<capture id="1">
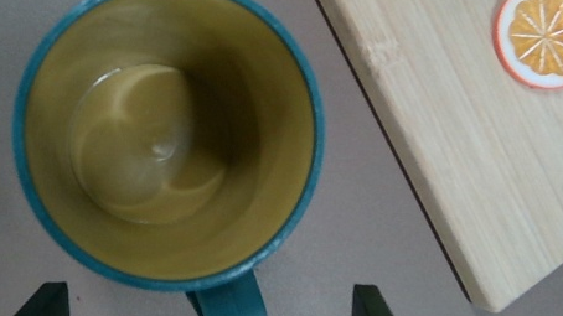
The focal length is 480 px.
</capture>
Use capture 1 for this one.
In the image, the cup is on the left.
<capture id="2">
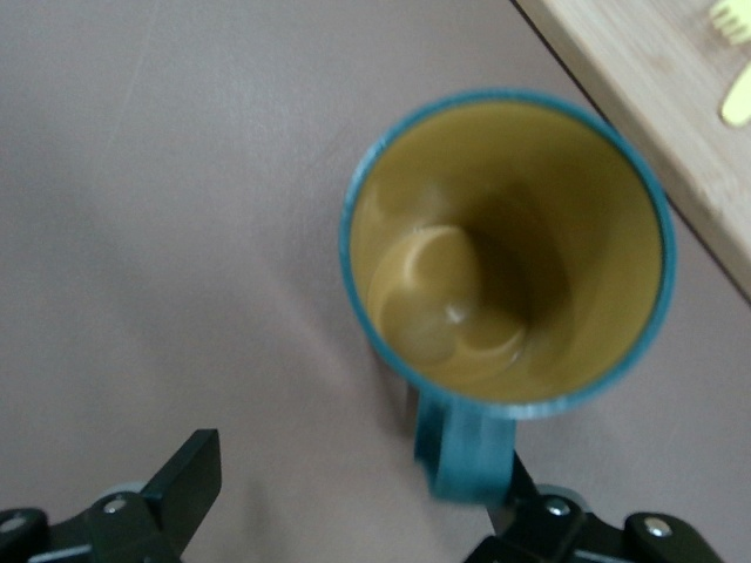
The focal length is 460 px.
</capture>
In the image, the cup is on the right.
